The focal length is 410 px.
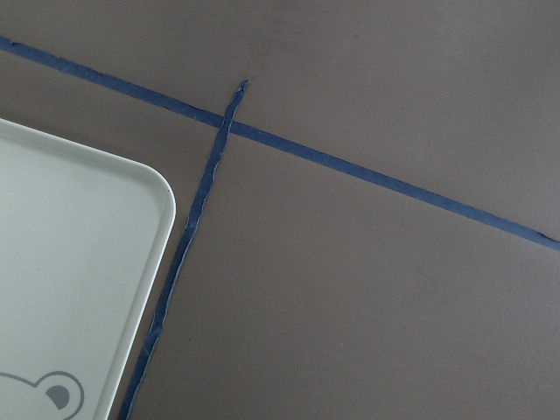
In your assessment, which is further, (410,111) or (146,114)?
(410,111)

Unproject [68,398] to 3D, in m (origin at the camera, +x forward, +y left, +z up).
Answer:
(0.285, 0.149, -0.131)

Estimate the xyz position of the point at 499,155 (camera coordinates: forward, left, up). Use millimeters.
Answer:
(359, -193, 50)

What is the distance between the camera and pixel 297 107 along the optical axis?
0.332 m

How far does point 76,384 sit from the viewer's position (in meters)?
0.287

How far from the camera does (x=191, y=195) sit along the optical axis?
1.025 feet

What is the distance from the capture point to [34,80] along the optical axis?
0.300 meters

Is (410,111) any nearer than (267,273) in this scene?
No

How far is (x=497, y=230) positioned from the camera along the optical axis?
353mm

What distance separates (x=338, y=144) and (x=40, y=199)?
229 mm

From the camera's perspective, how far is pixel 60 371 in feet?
0.939

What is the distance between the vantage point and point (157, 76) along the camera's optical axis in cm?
31.5

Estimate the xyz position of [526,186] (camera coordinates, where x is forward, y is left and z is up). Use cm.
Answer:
(36.1, -21.8, 2.3)

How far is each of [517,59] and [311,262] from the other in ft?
0.872

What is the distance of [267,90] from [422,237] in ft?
0.579

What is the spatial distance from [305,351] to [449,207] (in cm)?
17.0

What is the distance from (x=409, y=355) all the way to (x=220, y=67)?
0.912ft

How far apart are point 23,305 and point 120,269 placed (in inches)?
2.73

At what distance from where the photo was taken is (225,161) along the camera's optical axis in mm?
319

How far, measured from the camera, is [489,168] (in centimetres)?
35.6

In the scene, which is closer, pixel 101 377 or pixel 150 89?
pixel 101 377
